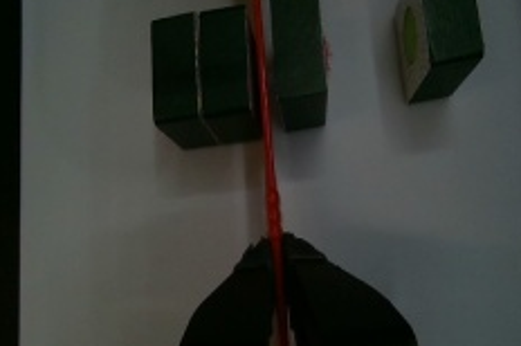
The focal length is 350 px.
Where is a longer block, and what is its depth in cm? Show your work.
Position in the image: (302, 88)
Endpoints: (275, 59), (322, 55)
Apparent size = √((322 − 275)² + (59 − 55)²) = 47 px
Actual size ≈ 1.7 cm
Depth = focal length × actual size ÷ apparent size = 350 × 1.7 ÷ 47 = 12.7 cm
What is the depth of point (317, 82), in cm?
12.7
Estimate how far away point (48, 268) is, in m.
0.177
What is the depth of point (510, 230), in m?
0.150
